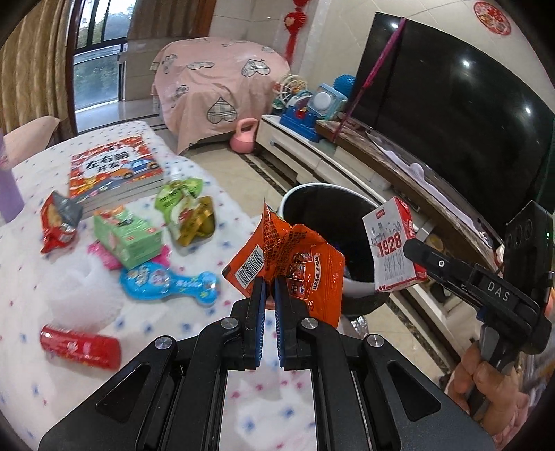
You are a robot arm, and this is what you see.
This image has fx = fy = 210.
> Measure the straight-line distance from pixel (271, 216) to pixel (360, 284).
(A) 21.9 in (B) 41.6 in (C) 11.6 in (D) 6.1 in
(D) 6.1 in
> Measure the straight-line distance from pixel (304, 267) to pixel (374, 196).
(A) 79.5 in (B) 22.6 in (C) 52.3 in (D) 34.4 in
(D) 34.4 in
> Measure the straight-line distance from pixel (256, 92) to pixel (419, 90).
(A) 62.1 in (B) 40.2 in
(B) 40.2 in
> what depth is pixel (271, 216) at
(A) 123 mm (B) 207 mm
(A) 123 mm
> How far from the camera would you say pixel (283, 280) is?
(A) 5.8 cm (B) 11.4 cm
(B) 11.4 cm
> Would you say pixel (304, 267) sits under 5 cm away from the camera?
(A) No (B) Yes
(A) No
